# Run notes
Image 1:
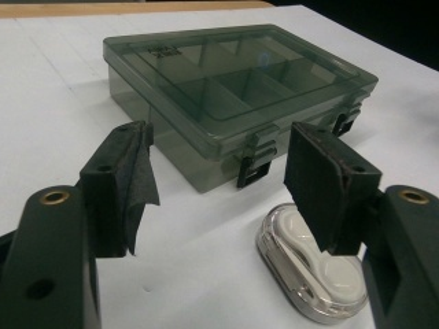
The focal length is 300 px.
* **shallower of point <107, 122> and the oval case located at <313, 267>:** oval case located at <313, 267>
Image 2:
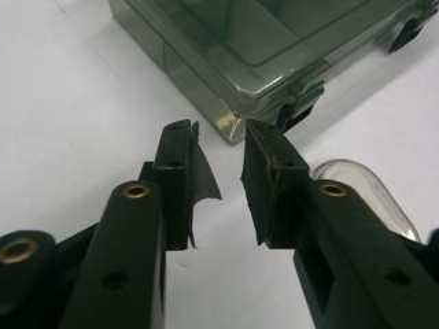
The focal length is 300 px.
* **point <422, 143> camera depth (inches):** 7.5
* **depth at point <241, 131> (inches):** 6.2
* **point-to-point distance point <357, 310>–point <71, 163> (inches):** 5.6
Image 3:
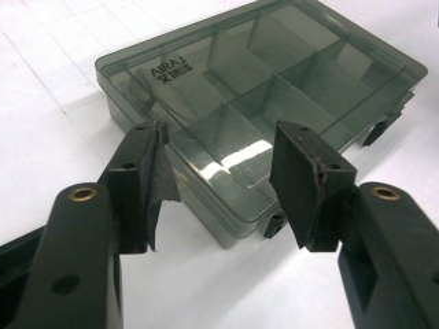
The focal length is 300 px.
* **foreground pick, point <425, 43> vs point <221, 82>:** point <221, 82>
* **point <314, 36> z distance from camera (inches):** 9.7
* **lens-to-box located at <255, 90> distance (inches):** 7.8
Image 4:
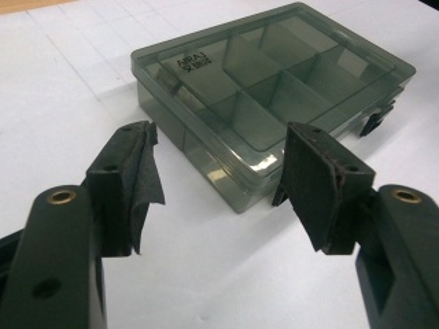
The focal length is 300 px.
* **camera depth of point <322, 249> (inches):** 3.4
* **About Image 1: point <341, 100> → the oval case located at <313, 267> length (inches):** 5.7
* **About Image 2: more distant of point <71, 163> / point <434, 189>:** point <434, 189>
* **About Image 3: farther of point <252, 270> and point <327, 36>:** point <327, 36>
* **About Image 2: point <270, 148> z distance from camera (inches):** 3.6
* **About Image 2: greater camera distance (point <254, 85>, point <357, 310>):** point <254, 85>
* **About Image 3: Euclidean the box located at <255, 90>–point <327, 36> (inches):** 3.9
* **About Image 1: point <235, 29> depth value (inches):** 11.8
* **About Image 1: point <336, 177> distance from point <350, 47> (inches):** 19.5
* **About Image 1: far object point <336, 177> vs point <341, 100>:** point <341, 100>
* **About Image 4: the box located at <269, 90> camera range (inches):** 9.3
